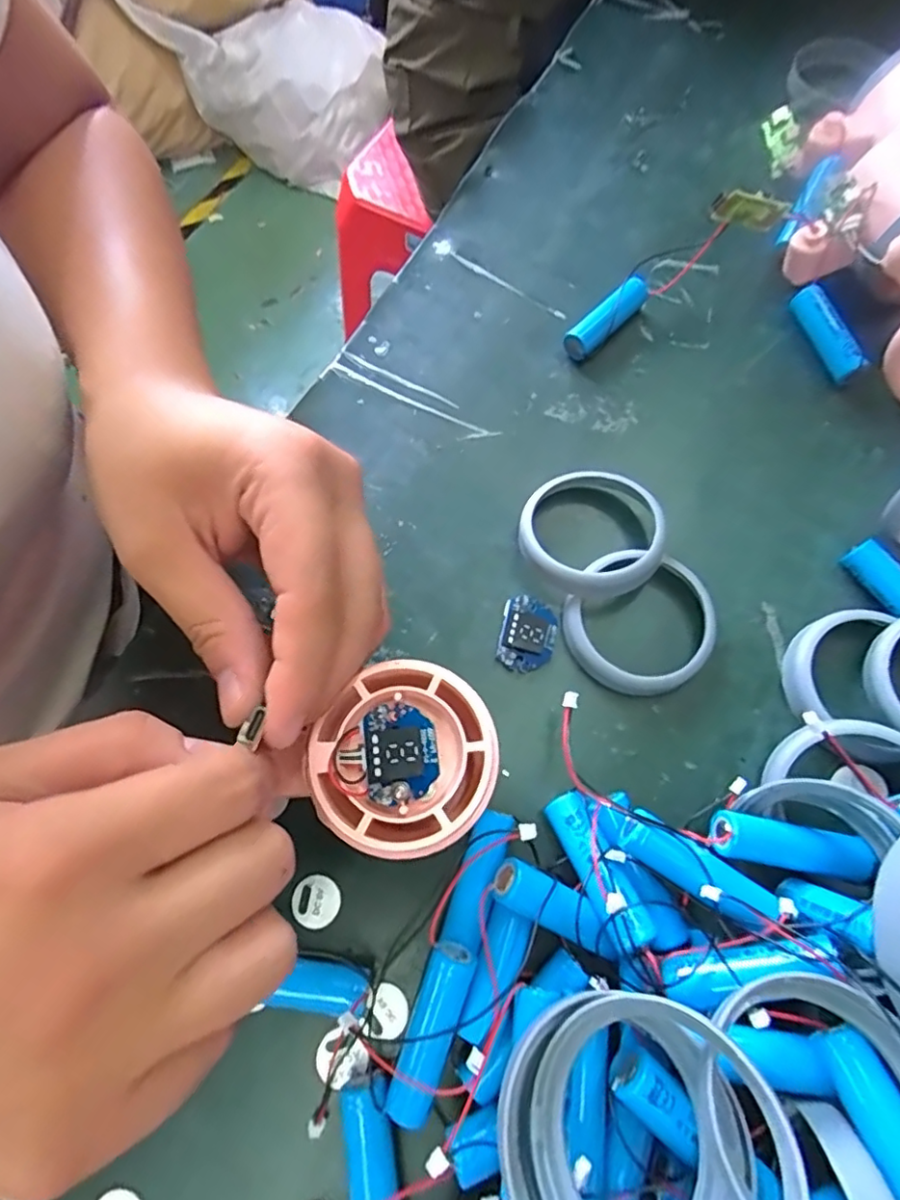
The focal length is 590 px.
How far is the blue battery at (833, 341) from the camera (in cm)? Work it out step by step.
Endpoints: (800, 289), (853, 375)
True size ≈ 4.8 cm
Size in the image = √((853 - 800)² + (375 - 289)²) = 101 px
Distance from the camera = focal length · true size / size in the image = 590 · 4.8 / 101 = 28.0 cm
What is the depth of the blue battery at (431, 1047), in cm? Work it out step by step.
Endpoints: (459, 943), (400, 1128)
True size ≈ 6.1 cm
Size in the image = √((459 - 400)² + (1128 - 943)²) = 194 px
Distance from the camera = focal length · true size / size in the image = 590 · 6.1 / 194 = 18.6 cm
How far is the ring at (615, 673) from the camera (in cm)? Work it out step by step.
Endpoints: (561, 623), (717, 623)
True size ≈ 6.2 cm
Size in the image = 717 - 561 = 156 px
Distance from the camera = focal length · true size / size in the image = 590 · 6.2 / 156 = 23.4 cm
